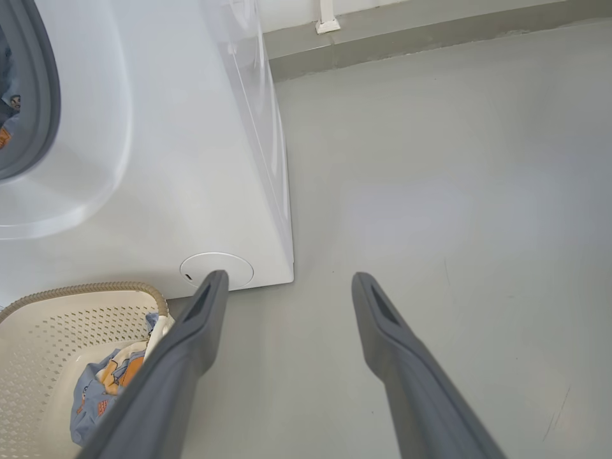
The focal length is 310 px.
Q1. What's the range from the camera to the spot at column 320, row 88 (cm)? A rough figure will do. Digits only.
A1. 87

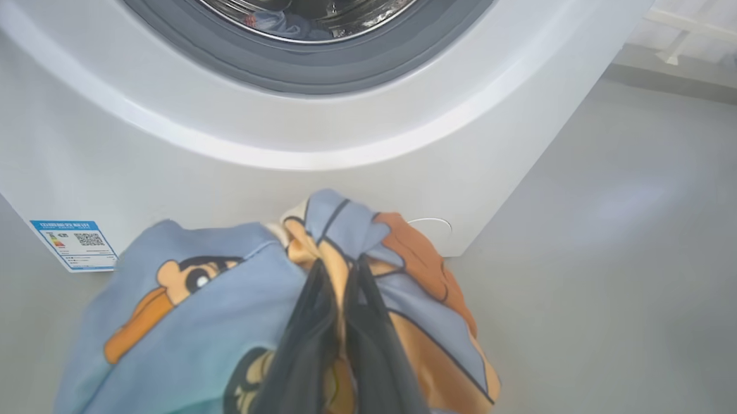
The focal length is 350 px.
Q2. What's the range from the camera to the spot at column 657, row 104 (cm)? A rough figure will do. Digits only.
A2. 124

